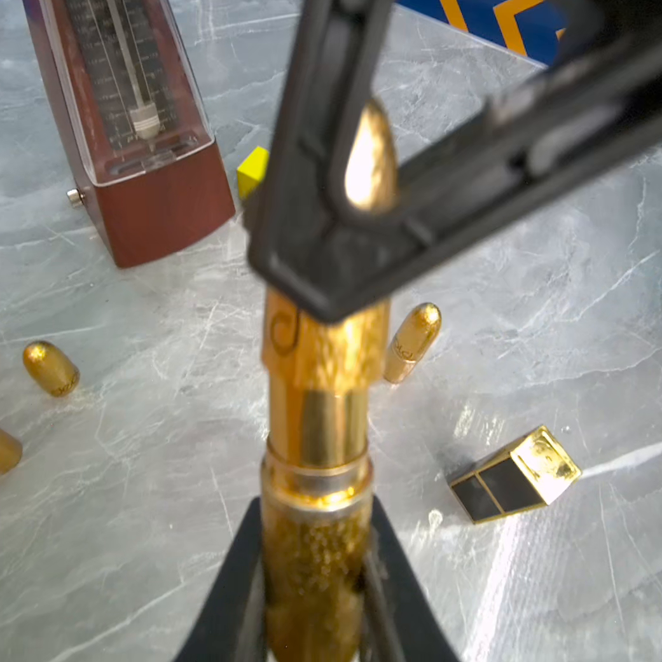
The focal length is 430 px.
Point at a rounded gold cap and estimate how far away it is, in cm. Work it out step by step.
Location: (56, 373)
Opposite edges: (27, 345), (72, 390)
Span in pixels = sqrt((72 - 27)^2 + (390 - 345)^2) = 64 px
Actual span ≈ 3.6 cm
Distance = focal length * actual span / span in pixels = 430 * 3.6 / 64 = 24.2 cm
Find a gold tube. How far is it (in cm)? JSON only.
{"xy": [297, 509], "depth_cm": 6.4}
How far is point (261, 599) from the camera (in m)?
0.07
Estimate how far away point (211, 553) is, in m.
0.22
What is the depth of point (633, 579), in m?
0.23
